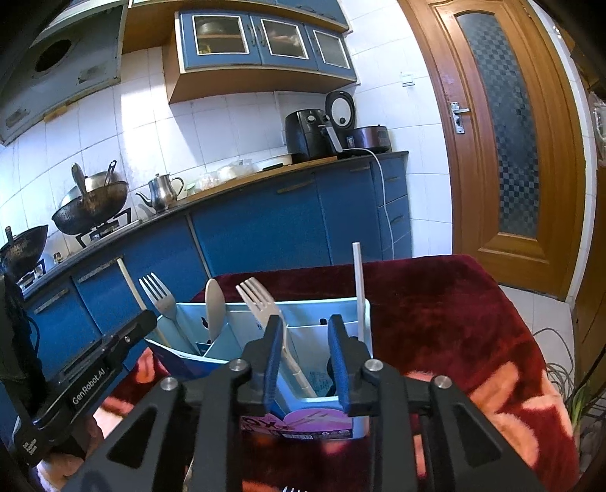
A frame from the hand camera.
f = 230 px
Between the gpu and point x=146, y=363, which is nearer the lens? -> No gpu in view, so I can't say.
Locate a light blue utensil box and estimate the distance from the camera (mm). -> x=305, y=344, 179 mm
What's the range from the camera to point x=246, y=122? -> 1078 mm or so.
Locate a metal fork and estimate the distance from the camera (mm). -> x=156, y=294, 201 mm
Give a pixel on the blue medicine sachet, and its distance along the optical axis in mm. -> I don't see the blue medicine sachet anywhere in the frame.
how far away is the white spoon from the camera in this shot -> About 171 mm from the camera.
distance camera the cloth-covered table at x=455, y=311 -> It's about 255 mm away.
